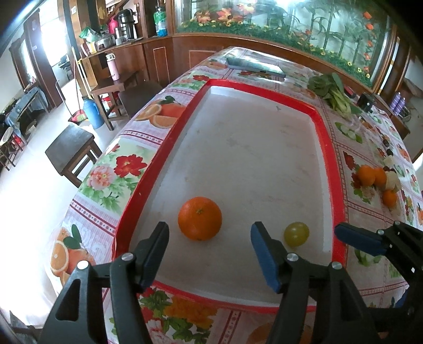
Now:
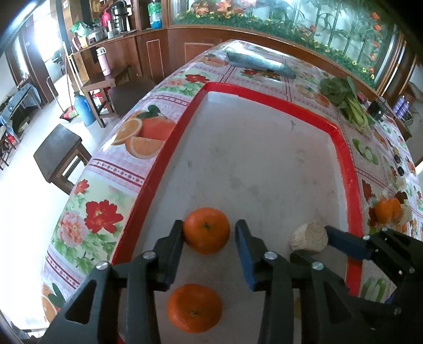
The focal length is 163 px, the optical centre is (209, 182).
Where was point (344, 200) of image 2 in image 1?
[323, 160]
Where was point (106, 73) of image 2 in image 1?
[115, 78]
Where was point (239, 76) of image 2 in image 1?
[236, 76]
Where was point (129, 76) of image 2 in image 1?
[136, 81]
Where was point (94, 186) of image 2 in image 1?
[123, 146]
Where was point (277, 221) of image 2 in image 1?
[265, 168]
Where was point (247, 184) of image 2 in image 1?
[240, 143]
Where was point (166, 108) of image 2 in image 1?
[179, 98]
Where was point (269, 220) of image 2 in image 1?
[257, 166]
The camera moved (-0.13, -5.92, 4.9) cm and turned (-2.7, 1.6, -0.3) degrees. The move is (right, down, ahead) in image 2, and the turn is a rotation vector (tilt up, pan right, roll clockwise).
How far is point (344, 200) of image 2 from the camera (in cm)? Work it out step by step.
Match in image 1: (323, 160)
Lens distortion: too large to triangulate
Estimated depth ≈ 14.0 cm
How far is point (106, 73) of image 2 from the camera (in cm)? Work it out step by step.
Match in image 1: (115, 78)
Lens distortion: too large to triangulate
Estimated depth ≈ 82.9 cm
